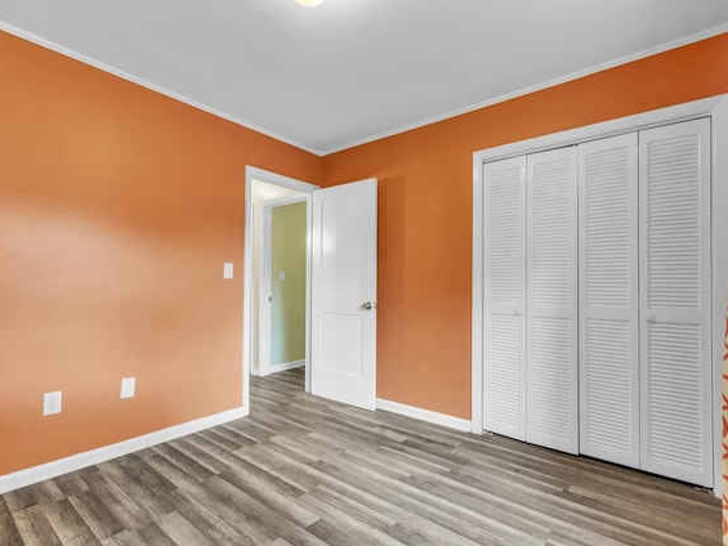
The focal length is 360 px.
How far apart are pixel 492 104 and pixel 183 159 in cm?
237

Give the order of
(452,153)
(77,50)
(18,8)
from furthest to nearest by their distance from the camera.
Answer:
1. (452,153)
2. (77,50)
3. (18,8)

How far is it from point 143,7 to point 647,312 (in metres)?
3.24

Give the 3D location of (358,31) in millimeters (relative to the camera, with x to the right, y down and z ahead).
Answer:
(-32, -1322, 1979)

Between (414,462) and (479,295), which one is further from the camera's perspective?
(479,295)

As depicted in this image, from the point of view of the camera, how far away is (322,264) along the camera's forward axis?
362cm

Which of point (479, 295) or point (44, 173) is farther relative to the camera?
point (479, 295)

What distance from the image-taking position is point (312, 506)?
6.07 ft

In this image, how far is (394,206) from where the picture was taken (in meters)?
3.29

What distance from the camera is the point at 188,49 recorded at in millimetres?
2107

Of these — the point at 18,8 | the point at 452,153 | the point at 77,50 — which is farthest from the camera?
the point at 452,153

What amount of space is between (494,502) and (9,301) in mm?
2814

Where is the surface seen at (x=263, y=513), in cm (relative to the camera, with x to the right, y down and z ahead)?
(-51, 120, 179)

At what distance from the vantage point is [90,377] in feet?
7.11

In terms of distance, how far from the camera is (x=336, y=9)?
181 centimetres

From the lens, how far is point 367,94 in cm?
266

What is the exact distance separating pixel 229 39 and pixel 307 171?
172 centimetres

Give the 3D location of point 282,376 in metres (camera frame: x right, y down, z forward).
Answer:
(-0.98, 1.24, 4.28)

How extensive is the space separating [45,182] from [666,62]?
3.68 meters

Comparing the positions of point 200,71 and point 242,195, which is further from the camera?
point 242,195

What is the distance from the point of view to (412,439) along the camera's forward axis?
8.78 feet

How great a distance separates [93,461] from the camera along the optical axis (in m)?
2.16

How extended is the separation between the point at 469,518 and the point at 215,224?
256 cm
